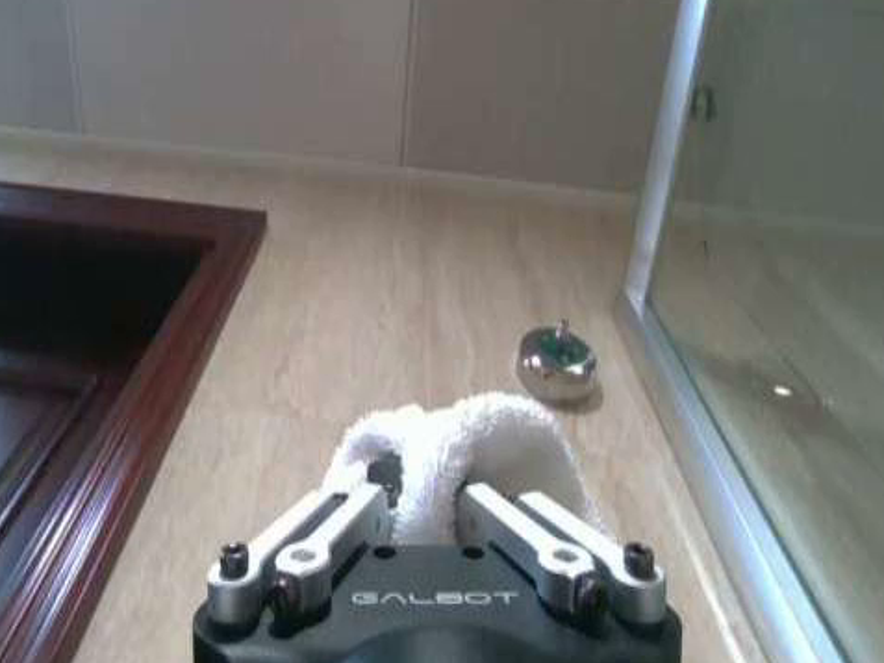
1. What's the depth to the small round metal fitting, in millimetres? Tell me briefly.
Approximately 672 mm.
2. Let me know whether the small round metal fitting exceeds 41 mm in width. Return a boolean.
true
